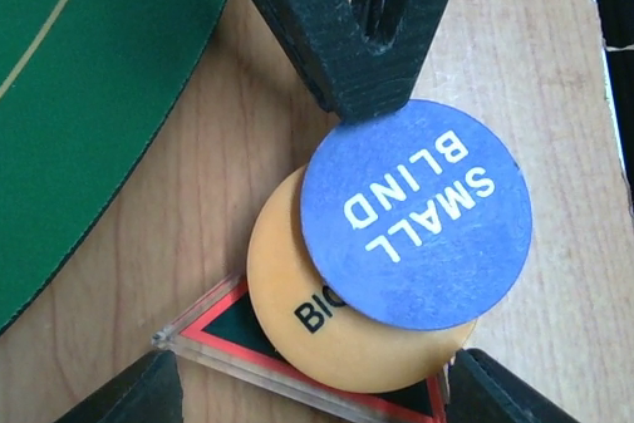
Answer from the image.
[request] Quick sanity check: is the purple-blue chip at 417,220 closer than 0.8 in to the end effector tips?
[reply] No
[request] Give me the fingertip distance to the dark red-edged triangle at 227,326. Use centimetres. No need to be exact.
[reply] 2
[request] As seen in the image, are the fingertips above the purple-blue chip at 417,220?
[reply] No
